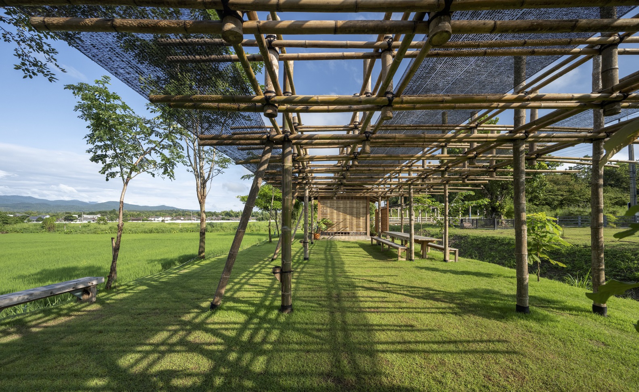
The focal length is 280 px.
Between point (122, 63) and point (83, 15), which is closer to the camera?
point (83, 15)

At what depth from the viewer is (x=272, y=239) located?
1956 centimetres

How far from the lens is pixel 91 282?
5332mm

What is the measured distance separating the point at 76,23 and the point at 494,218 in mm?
27486

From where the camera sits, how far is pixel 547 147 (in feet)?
18.1

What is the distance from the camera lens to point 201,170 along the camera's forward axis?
10.6 meters

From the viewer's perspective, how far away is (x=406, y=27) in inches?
97.1

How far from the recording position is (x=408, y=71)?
3035mm

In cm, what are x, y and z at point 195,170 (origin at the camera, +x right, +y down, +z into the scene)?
(-476, -98, 1059)

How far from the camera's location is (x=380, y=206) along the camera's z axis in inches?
721

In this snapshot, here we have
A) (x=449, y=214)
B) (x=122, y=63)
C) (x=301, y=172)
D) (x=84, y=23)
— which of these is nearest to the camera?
(x=84, y=23)

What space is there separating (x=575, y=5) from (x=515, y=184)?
10.9 ft

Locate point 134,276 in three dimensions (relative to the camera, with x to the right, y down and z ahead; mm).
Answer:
(-5122, 2240, 7641)

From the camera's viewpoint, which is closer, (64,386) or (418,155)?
(64,386)

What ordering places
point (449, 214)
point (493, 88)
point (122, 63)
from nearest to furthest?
1. point (122, 63)
2. point (493, 88)
3. point (449, 214)

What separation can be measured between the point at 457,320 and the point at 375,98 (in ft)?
12.3

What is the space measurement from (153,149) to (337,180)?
619cm

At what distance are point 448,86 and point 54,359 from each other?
21.0ft

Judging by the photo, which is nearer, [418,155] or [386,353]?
[386,353]

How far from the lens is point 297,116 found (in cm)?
558

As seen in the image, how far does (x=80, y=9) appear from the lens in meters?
2.87

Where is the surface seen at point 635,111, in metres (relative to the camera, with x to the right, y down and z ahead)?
(5.49, -1.48, 4.80)

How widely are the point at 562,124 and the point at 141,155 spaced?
1004cm
